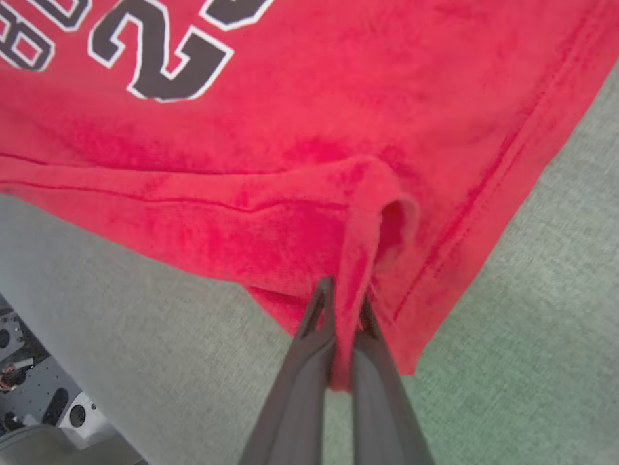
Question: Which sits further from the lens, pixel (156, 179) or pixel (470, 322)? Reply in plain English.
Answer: Of the two, pixel (470, 322) and pixel (156, 179), the farther is pixel (156, 179).

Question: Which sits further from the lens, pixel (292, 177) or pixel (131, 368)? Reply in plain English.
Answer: Of the two, pixel (131, 368) and pixel (292, 177), the farther is pixel (131, 368).

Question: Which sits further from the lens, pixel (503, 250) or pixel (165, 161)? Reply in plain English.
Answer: Of the two, pixel (165, 161) and pixel (503, 250), the farther is pixel (165, 161).

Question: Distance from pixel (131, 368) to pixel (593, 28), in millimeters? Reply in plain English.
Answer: Pixel (131, 368) lies at a distance from pixel (593, 28) of about 237 mm.

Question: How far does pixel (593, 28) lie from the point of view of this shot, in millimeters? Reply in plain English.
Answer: The distance between the lens and pixel (593, 28) is 107 mm.

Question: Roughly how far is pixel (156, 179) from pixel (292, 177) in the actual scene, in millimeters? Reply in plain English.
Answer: The direct distance between pixel (156, 179) and pixel (292, 177) works out to 63 mm.

